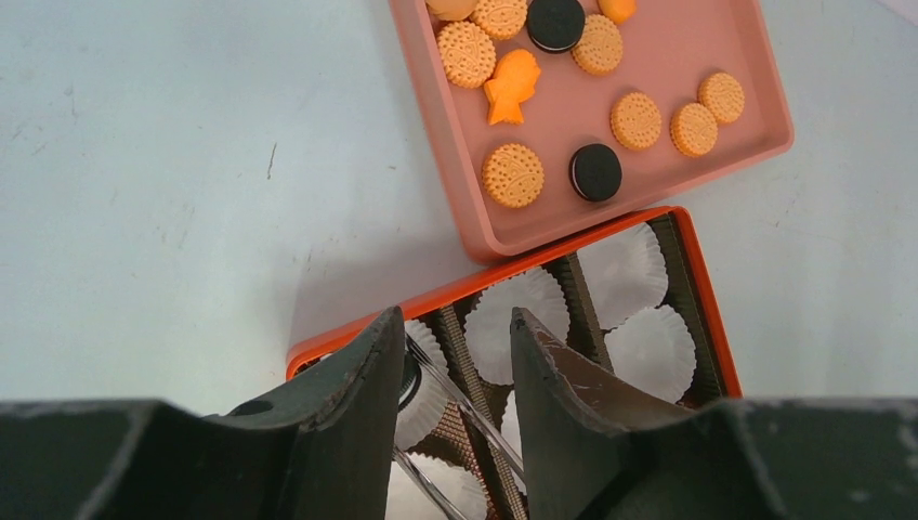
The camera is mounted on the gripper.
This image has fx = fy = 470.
What's the as-the-crow-flies distance from the orange cookie @ (514, 173) to the black cookie @ (594, 161)?
1: 3.6 cm
2: 7.4 cm
3: 5.2 cm
2: 7.4 cm
Would the orange cookie @ (514, 173) go between two walls 7 cm apart?
1: Yes
2: No
1: Yes
From this vantage point, how far off is the black cookie @ (594, 161)?
1: 73.7 cm
2: 37.3 cm
3: 52.5 cm
2: 37.3 cm
i need the depth for the orange cookie @ (514, 173)
1: 14.2 cm
2: 34.8 cm
3: 22.2 cm
4: 54.6 cm
2: 34.8 cm
What distance separates the pink tray from the camera?
1: 65.4 cm
2: 42.9 cm
3: 28.2 cm
4: 99.7 cm
2: 42.9 cm
